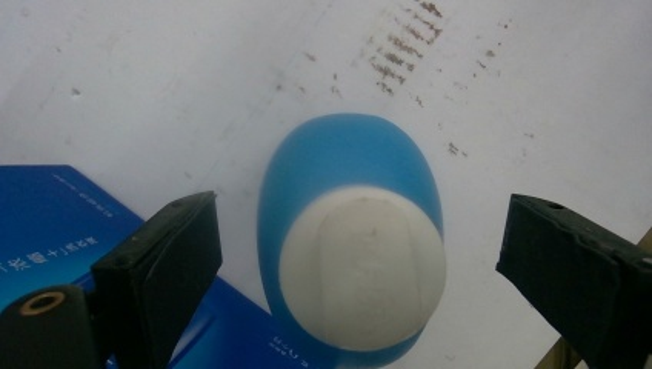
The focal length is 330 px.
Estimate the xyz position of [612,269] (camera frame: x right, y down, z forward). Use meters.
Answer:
(0.054, 0.016, 0.062)

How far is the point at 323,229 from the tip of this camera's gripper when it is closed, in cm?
5.8

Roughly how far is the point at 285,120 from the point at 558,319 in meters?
0.21

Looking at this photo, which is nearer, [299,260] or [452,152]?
[299,260]

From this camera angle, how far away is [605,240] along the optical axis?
0.07 m

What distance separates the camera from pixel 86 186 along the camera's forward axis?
0.24 meters

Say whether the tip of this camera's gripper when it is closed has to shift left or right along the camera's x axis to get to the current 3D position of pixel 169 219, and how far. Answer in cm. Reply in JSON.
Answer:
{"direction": "left", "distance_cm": 4.7}

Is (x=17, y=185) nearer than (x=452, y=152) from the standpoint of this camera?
Yes

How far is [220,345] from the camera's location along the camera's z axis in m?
0.19

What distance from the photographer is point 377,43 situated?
244mm

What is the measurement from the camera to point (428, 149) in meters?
0.25

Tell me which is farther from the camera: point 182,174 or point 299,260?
point 182,174

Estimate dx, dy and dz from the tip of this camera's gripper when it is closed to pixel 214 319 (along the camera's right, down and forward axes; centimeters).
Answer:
(-7.9, 7.6, 9.3)

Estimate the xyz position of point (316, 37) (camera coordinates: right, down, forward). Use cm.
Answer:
(-0.8, -10.8, 24.3)

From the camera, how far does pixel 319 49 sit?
24.4 cm

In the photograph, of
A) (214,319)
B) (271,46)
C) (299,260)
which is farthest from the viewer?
(271,46)

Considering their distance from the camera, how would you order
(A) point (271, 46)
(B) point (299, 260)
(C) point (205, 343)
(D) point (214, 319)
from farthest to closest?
(A) point (271, 46), (D) point (214, 319), (C) point (205, 343), (B) point (299, 260)

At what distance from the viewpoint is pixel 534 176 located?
254 mm

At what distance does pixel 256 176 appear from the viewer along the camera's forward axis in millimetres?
250

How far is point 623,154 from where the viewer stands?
0.25m

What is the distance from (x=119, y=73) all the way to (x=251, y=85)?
0.10 metres

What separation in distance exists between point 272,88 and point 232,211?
96 mm

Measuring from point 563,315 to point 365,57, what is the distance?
0.21 m

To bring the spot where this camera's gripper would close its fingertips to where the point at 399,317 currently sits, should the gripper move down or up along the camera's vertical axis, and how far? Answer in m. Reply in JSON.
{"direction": "down", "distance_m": 0.016}

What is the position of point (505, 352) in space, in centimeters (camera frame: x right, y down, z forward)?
(14.3, 13.4, 26.4)

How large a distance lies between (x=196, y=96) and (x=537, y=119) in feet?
0.84

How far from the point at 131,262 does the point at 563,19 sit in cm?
31.3
